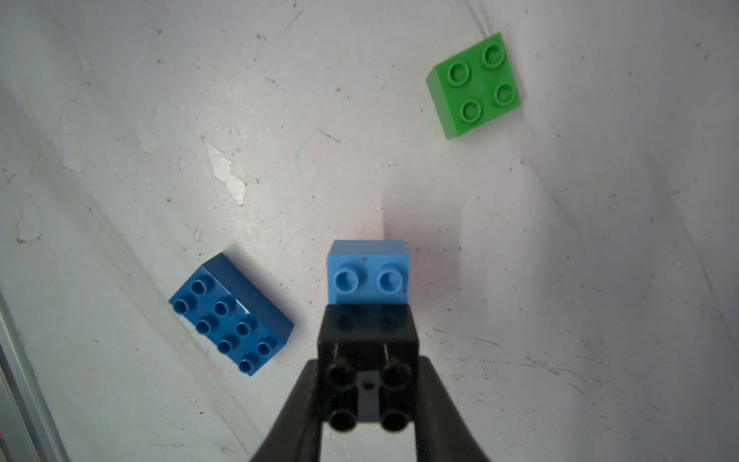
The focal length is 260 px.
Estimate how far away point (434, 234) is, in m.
0.154
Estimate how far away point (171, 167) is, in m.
0.150
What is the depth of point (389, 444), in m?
0.061
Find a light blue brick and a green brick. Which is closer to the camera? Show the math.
Light blue brick: at (368, 266), depth ≈ 9.7 cm
Green brick: at (470, 82), depth ≈ 11.9 cm
Compare the depths: 9.7 < 11.9
Answer: light blue brick
